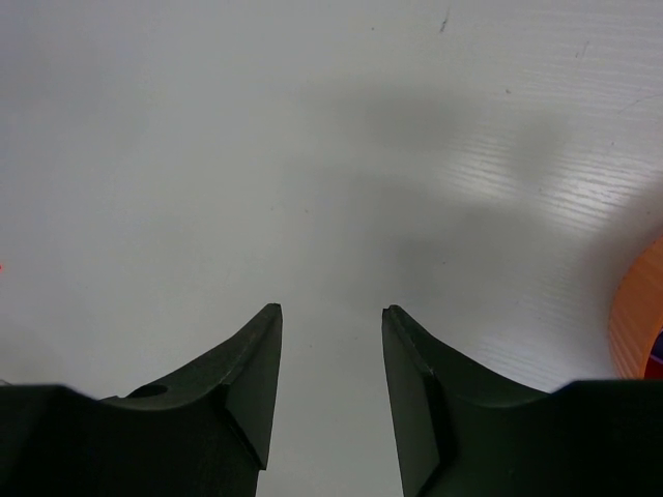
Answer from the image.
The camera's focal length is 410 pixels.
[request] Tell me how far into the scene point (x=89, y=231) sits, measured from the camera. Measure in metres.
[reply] Around 0.413 metres
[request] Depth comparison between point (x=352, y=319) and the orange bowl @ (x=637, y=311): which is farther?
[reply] Point (x=352, y=319)
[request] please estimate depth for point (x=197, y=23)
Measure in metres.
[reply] Around 0.317 metres
